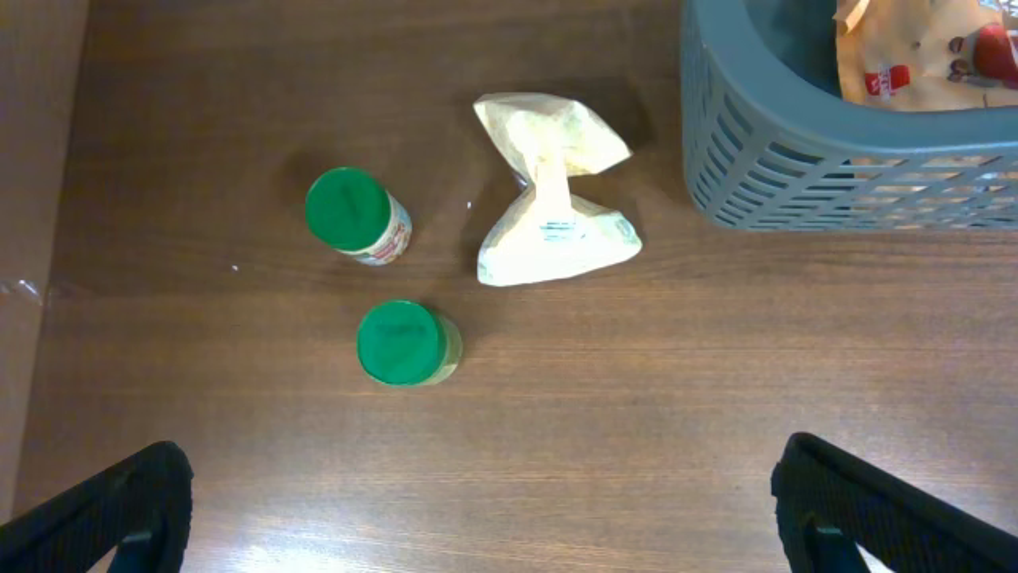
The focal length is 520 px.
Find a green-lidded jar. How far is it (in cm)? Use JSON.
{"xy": [407, 336], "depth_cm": 39.0}
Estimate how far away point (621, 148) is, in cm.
43.5
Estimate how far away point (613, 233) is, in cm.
43.7
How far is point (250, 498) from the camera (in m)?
0.473
